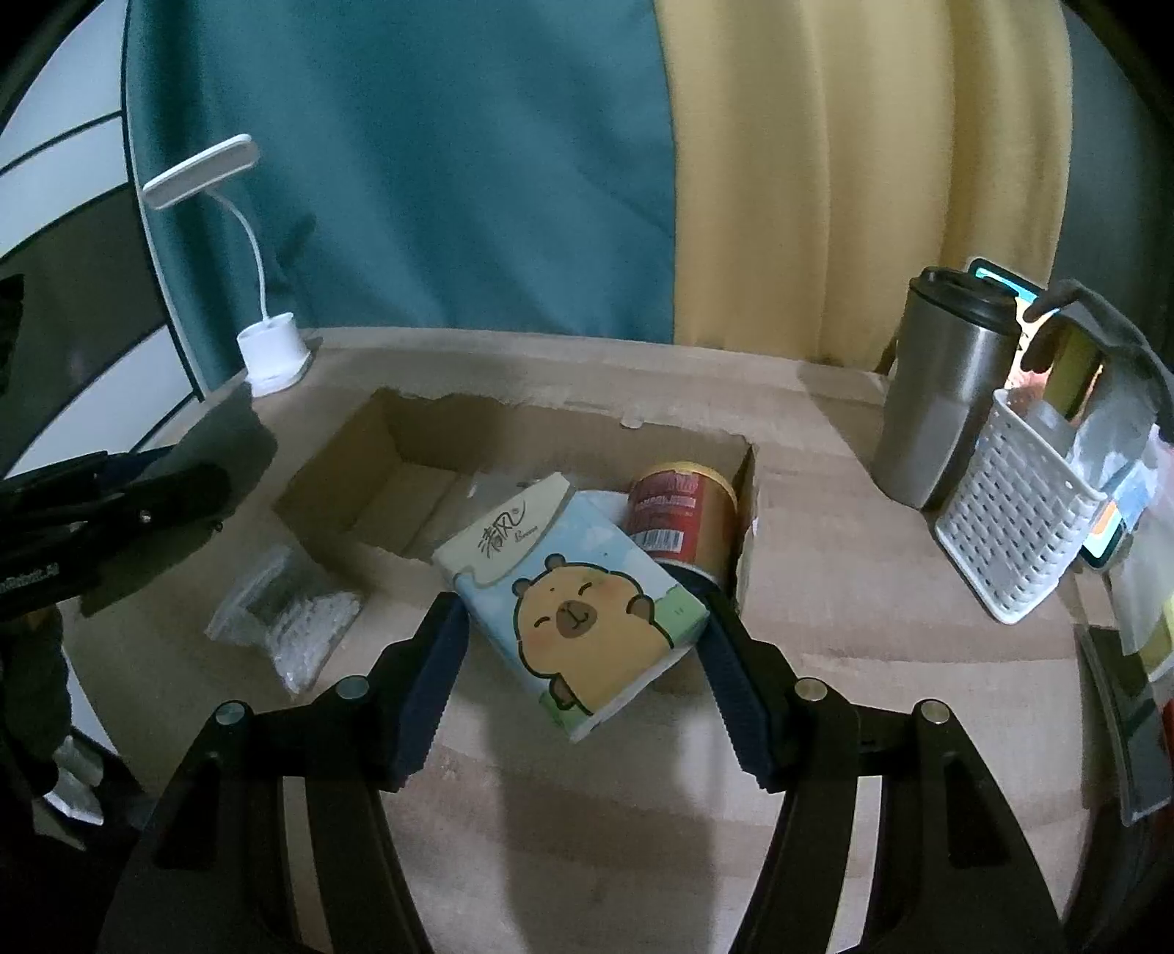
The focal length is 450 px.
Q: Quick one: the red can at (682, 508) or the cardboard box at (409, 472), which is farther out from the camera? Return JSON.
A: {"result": "cardboard box"}
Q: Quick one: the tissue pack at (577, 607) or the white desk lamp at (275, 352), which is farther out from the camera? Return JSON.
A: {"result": "white desk lamp"}
